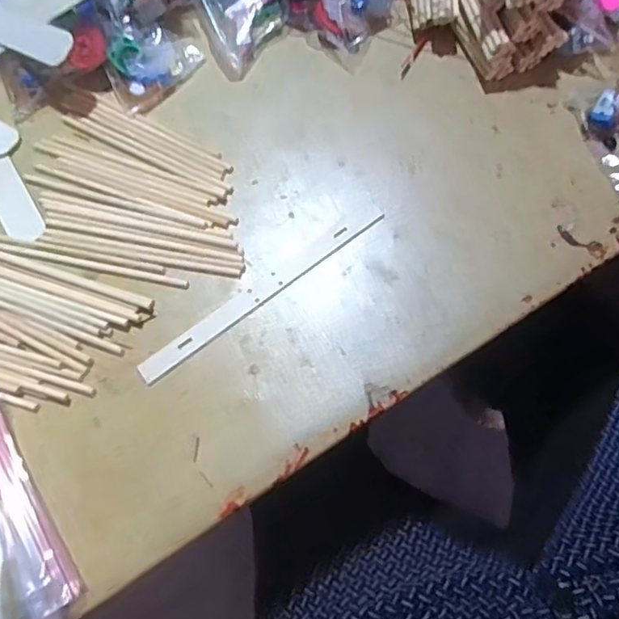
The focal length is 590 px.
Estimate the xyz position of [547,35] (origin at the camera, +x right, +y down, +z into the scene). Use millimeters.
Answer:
(171, -197, 414)

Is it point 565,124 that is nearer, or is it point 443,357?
point 443,357

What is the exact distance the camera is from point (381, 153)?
1.414ft

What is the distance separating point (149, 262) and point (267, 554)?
0.320 m

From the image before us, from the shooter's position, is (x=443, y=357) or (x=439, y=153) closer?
(x=443, y=357)

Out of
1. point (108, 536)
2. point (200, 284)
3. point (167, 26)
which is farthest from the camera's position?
point (167, 26)

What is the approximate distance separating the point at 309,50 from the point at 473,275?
222mm

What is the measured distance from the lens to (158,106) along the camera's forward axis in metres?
0.453

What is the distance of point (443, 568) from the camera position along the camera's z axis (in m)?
0.482

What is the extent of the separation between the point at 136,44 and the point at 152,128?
6.7 cm

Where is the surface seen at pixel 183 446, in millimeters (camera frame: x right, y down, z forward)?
(-80, 86, 379)

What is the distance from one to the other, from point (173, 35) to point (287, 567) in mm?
485

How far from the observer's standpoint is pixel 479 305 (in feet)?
1.306

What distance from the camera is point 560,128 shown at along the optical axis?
0.434m

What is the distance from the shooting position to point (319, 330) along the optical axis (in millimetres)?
395

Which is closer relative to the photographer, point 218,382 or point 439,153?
point 218,382

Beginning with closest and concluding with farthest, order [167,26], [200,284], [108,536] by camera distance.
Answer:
[108,536], [200,284], [167,26]

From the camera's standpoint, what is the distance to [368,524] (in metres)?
0.591

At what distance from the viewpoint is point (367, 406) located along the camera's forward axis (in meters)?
0.379

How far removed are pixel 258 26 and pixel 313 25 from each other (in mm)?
44

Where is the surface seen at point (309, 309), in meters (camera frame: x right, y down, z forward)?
(0.000, -0.001, 0.400)

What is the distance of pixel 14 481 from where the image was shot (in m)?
0.352

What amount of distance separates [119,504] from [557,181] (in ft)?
1.211
